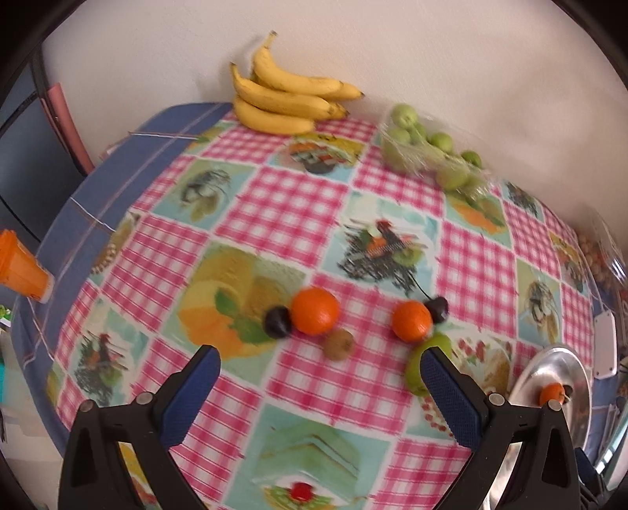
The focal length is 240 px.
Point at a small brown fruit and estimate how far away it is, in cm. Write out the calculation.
Position in the image: (338, 346)
Edges: (322, 347), (354, 342)
Size in pixels = √((354 − 322)² + (347 − 342)²) = 32 px
Physical size ≈ 2.5 cm
Depth = focal length × physical size / size in pixels = 240 × 2.5 / 32 = 18.8 cm
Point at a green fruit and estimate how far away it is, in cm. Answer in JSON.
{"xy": [404, 115], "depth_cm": 27.7}
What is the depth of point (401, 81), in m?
0.280
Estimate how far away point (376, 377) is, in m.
0.186
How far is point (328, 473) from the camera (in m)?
0.147
